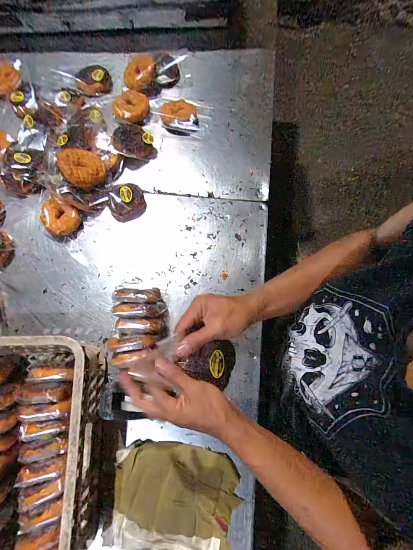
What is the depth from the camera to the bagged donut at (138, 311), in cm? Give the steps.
Opposite edges: (111, 310), (165, 310)
Real size parallel to the image plane ≈ 11.9 cm
Size in pixels = 165 − 111 = 54 px
Focal length ≈ 270 px
Depth = focal length × real size / size in pixels = 270 × 11.9 / 54 = 59.5 cm
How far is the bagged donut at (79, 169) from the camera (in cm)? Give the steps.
Opposite edges: (57, 167), (107, 167)
Real size parallel to the image plane ≈ 12.5 cm
Size in pixels = 107 − 57 = 50 px
Depth = focal length × real size / size in pixels = 270 × 12.5 / 50 = 67.5 cm
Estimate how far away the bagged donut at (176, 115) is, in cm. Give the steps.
Opposite edges: (160, 117), (198, 117)
Real size parallel to the image plane ≈ 10.9 cm
Size in pixels = 198 − 160 = 38 px
Depth = focal length × real size / size in pixels = 270 × 10.9 / 38 = 77.4 cm
